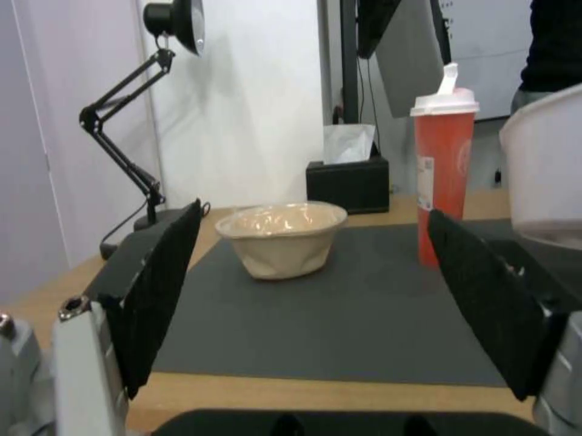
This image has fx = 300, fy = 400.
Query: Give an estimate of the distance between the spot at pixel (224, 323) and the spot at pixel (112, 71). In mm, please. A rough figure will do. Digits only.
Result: 822
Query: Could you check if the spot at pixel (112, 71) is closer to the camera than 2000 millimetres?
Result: yes
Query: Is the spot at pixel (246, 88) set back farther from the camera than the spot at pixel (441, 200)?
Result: yes
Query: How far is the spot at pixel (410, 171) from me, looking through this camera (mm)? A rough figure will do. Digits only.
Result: 2757
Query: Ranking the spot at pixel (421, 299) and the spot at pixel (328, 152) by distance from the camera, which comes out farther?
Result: spot at pixel (328, 152)
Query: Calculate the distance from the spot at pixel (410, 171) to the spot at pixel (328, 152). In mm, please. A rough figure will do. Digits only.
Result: 2277
